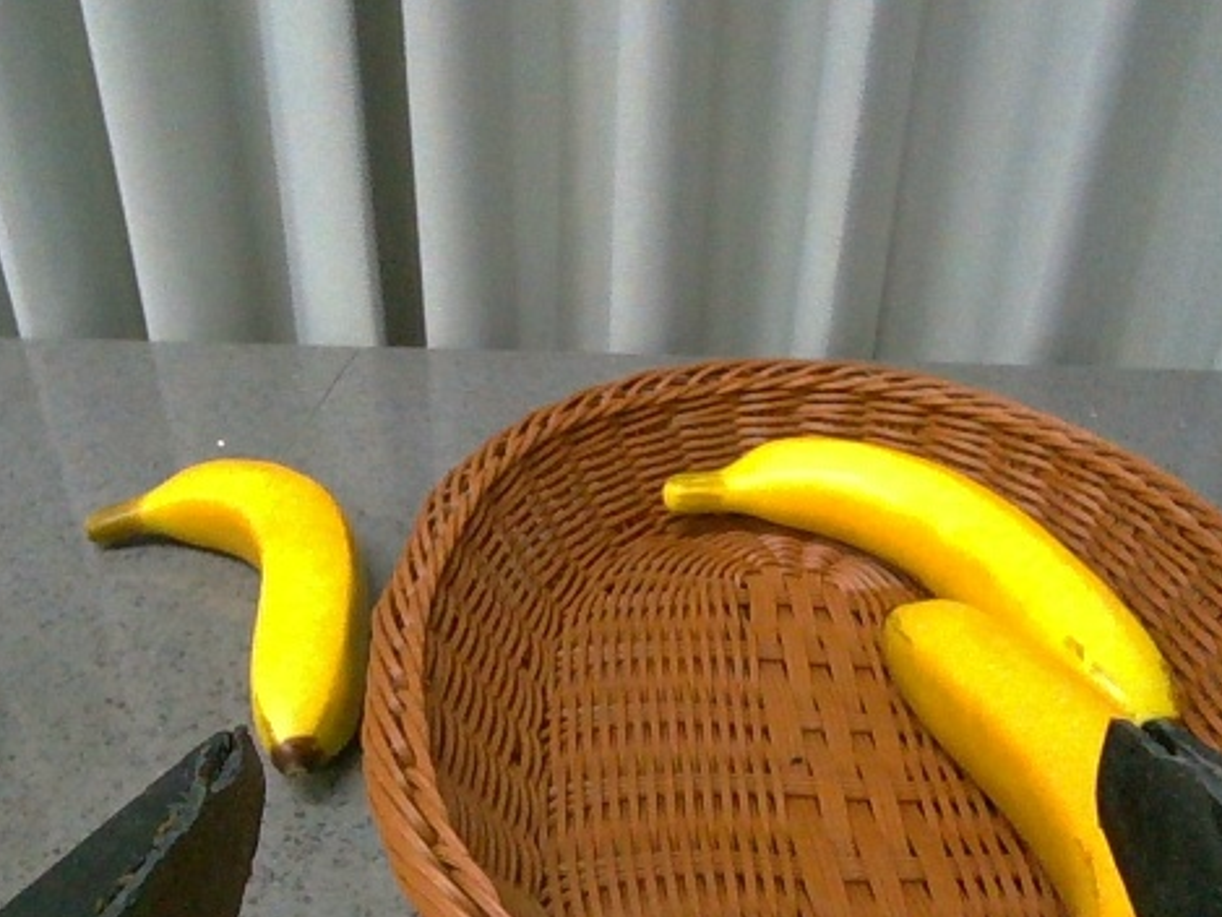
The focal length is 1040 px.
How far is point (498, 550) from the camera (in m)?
0.350
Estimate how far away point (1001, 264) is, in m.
0.625
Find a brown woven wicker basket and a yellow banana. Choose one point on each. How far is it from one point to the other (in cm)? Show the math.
Brown woven wicker basket: pixel (676, 829), depth: about 28.9 cm
Yellow banana: pixel (913, 511), depth: about 37.0 cm
Difference across the image: about 12.9 cm
Depth difference = 37.0 - 28.9 = 8.1 cm
Total distance = sqrt(difference across the image^2 + depth difference^2) = sqrt(12.9^2 + 8.1^2) = 15.2 cm
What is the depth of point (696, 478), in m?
0.405
